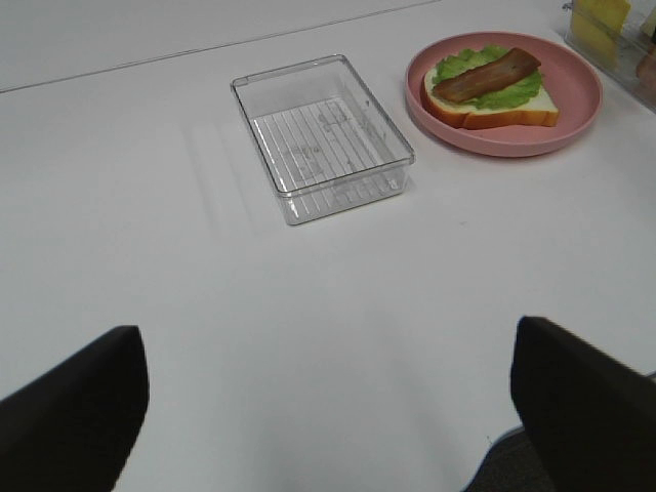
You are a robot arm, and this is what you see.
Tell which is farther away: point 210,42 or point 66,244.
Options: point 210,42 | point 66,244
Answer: point 210,42
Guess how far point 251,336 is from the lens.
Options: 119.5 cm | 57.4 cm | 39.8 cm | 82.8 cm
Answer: 39.8 cm
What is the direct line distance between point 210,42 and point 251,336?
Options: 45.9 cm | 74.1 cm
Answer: 45.9 cm
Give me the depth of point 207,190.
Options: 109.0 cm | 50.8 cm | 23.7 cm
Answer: 50.8 cm
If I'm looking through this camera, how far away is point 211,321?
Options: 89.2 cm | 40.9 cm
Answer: 40.9 cm
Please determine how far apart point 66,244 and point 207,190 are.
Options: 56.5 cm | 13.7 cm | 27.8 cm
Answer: 13.7 cm
